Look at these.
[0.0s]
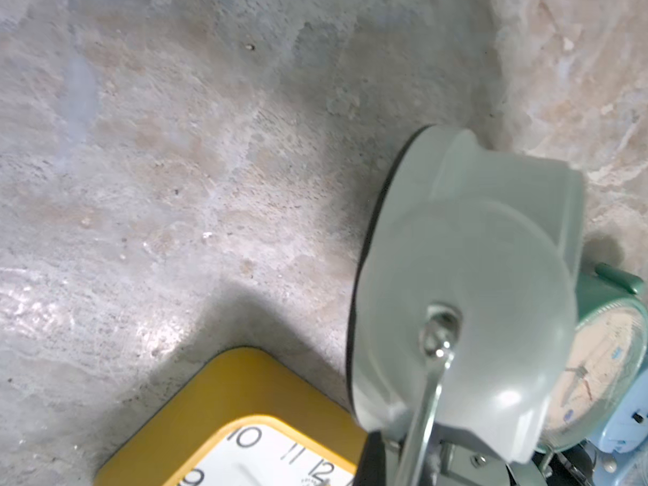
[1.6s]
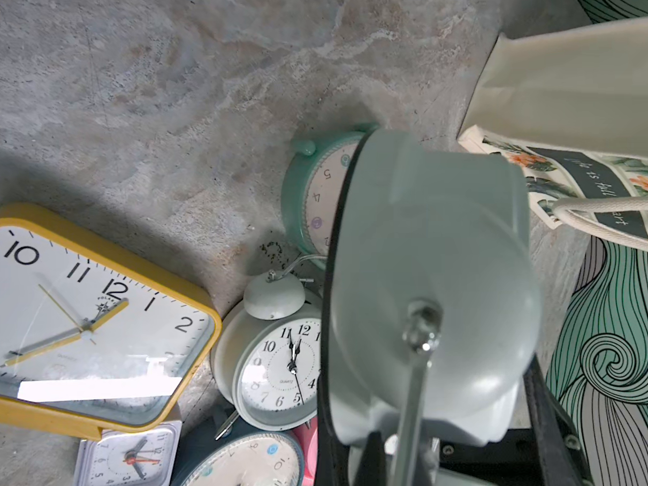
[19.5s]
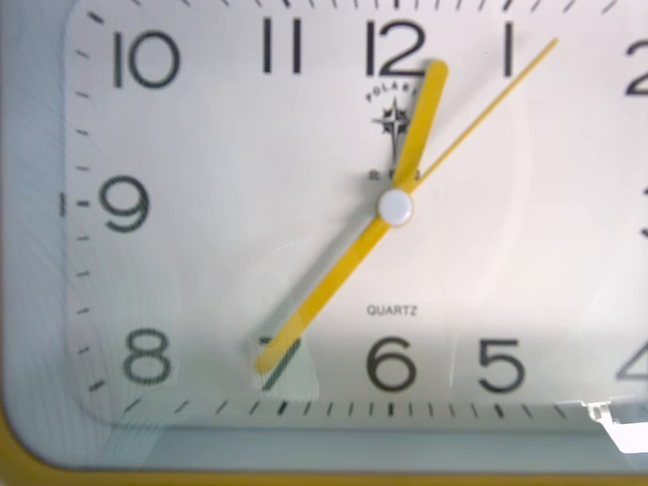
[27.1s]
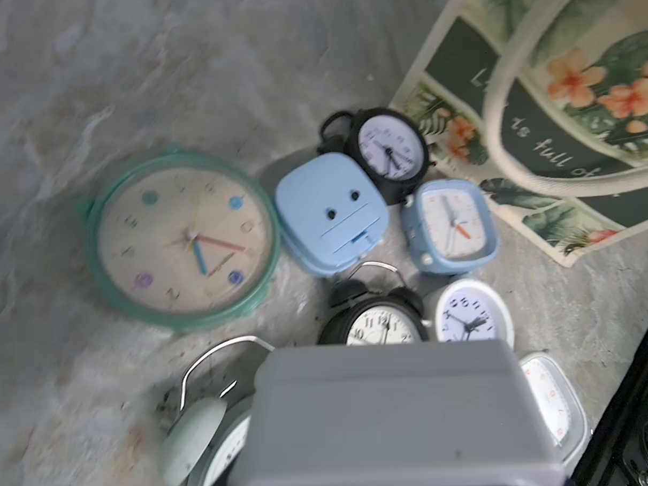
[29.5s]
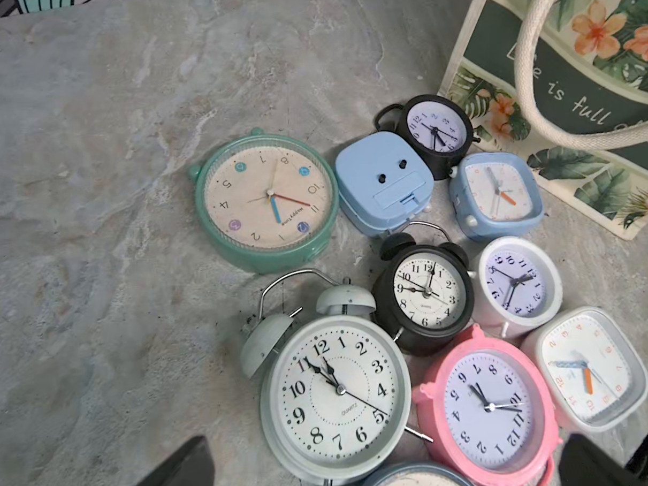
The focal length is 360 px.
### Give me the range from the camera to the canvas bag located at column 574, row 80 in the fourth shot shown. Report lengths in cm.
The canvas bag located at column 574, row 80 in the fourth shot shown sits about 24.2 cm away.

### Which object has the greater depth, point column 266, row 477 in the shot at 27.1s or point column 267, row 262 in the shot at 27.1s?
Probably point column 267, row 262 in the shot at 27.1s.

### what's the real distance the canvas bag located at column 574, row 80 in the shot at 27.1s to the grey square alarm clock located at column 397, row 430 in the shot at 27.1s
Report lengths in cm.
They're about 28.9 cm apart.

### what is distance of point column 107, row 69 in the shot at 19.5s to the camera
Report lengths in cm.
9.3 cm, roughly.

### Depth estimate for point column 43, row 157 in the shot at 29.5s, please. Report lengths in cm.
Close to 38.5 cm.

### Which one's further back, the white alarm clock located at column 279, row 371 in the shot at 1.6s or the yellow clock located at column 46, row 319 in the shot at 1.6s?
I think the white alarm clock.

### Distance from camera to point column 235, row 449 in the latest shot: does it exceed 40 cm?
No

